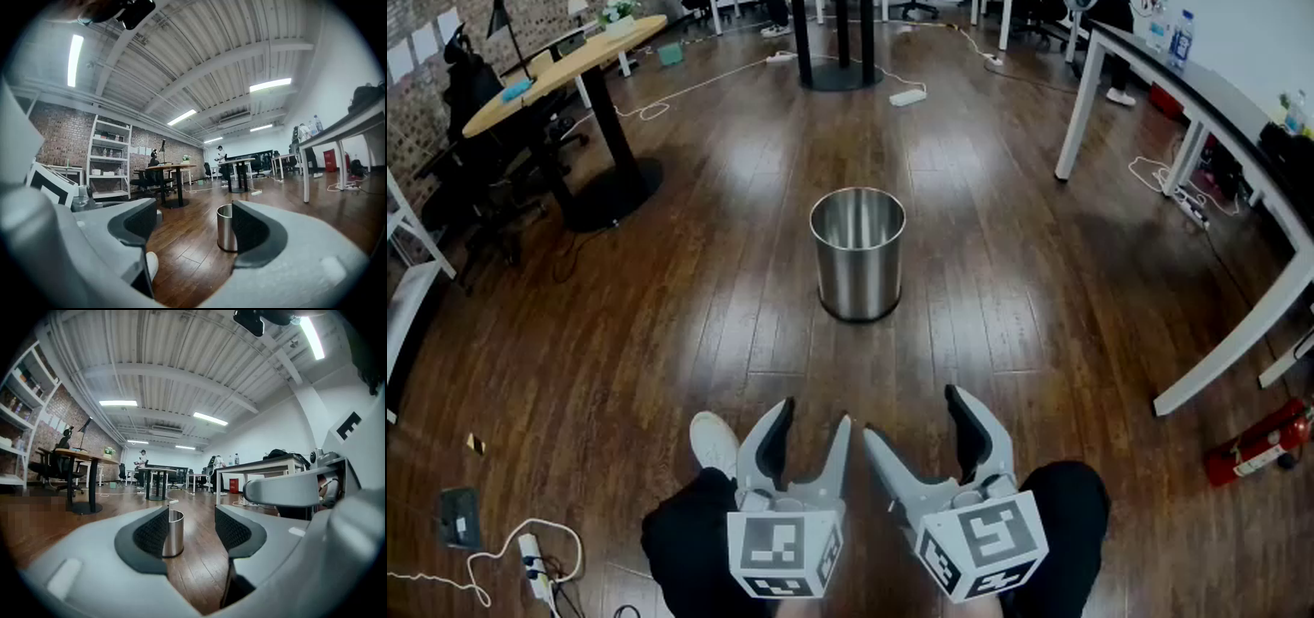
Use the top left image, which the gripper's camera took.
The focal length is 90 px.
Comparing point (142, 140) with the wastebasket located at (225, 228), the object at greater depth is point (142, 140).
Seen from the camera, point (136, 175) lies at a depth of 2.62 m.
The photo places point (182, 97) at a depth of 2.69 m.
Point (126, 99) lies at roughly 2.28 m from the camera.
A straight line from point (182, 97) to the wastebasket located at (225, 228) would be 3.29 m long.
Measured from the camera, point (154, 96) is 2.44 m away.
